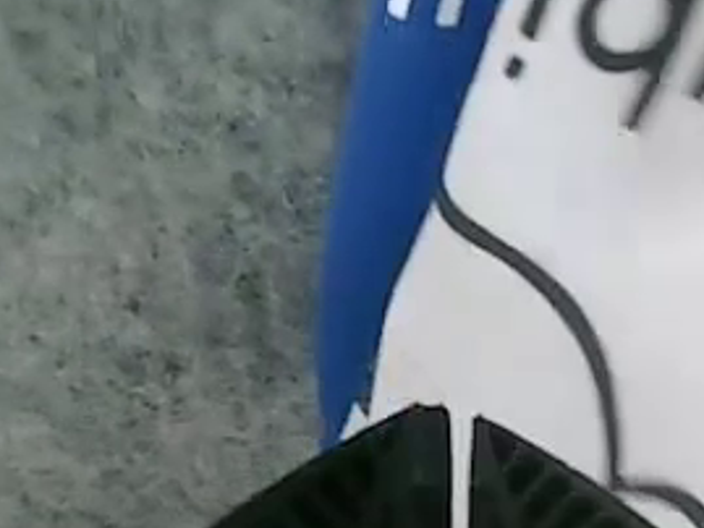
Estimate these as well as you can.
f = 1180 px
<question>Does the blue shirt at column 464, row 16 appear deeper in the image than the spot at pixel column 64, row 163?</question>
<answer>no</answer>
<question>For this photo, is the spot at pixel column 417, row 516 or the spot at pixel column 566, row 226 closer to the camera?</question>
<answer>spot at pixel column 417, row 516</answer>
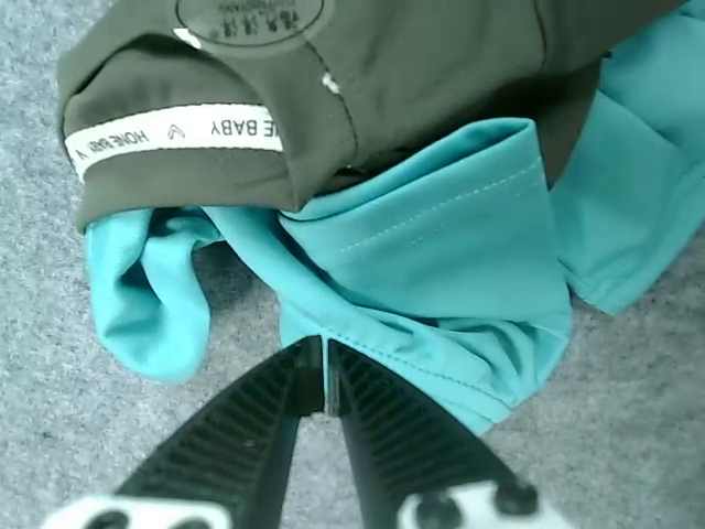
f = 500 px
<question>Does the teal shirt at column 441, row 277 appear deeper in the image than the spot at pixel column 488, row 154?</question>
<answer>yes</answer>
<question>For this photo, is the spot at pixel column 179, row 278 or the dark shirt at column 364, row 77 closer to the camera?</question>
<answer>dark shirt at column 364, row 77</answer>
